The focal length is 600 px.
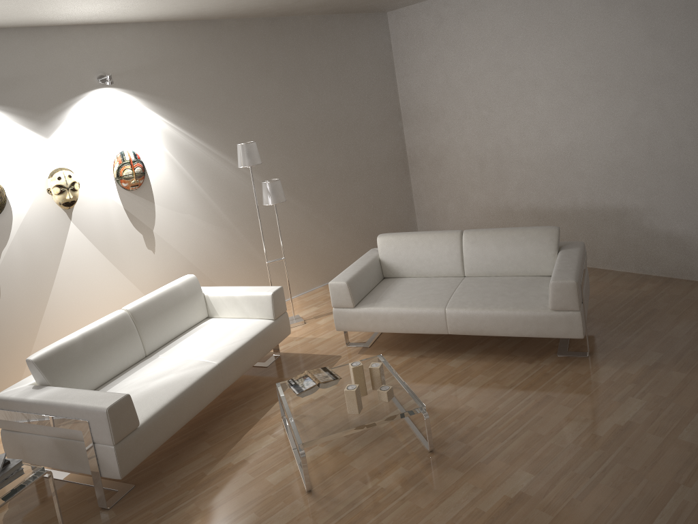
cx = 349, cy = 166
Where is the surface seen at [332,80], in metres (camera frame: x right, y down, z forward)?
(-0.17, -0.92, 6.39)

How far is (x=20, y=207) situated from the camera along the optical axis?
175 inches

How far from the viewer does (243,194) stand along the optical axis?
5676 millimetres

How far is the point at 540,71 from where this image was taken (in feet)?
18.4

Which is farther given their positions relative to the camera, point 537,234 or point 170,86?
point 170,86

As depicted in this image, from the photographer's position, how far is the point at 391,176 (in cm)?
695

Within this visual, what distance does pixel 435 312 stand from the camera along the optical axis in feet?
13.7

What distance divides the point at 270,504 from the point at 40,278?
8.64 ft

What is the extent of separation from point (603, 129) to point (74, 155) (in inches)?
175

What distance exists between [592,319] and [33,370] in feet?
12.4

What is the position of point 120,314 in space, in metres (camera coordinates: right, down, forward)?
(-1.53, 0.99, 3.99)

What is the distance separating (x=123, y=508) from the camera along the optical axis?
3.11 metres

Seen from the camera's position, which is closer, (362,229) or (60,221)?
(60,221)

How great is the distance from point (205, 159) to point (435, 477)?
11.2 feet

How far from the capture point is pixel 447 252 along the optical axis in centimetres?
472

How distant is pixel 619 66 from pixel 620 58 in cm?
7

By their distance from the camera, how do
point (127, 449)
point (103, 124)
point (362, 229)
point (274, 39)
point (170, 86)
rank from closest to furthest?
point (127, 449), point (103, 124), point (170, 86), point (274, 39), point (362, 229)

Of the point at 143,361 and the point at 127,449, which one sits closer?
the point at 127,449

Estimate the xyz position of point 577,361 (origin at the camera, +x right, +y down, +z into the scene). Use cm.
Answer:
(149, 127, 390)

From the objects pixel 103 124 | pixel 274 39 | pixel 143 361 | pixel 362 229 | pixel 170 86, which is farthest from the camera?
pixel 362 229

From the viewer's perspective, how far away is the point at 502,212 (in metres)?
6.24

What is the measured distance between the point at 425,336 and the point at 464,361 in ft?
1.80

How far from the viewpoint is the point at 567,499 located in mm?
2687
